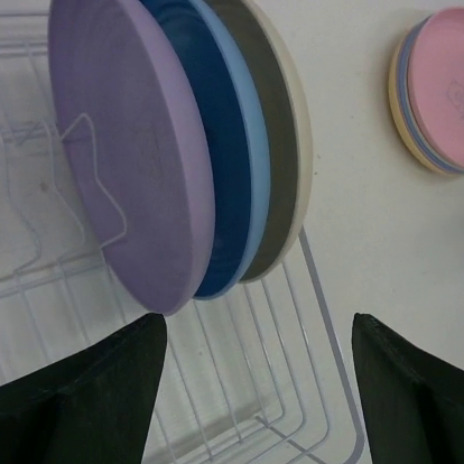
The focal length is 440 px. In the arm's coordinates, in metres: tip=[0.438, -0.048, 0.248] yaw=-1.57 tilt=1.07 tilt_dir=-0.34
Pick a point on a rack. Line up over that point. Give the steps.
Rack: at (332, 370)
Going straight down, the gripper lands at: (112, 319)
Offset right in the image: about 0.232 m
Offset up in the image: about -0.056 m
Image right, in the arm's axes = (cos(yaw), sin(yaw)) = (cos(-1.57), sin(-1.57)) = (0.001, -1.000)
Image up, in the arm's axes = (-sin(yaw), cos(yaw)) = (1.000, 0.001)
Move = offset right * image right + offset up * image up = 0.232 * (0.001, -1.000) + (-0.056) * (1.000, 0.001) = (-0.056, -0.232) m
Goal = tip + move = (0.438, -0.048) + (-0.056, -0.232) = (0.382, -0.280) m
Length of the move = sqrt((-0.056)^2 + (-0.232)^2) = 0.239 m
Lined up before moving (within 0.02 m)? 0.239 >= 0.02, so no
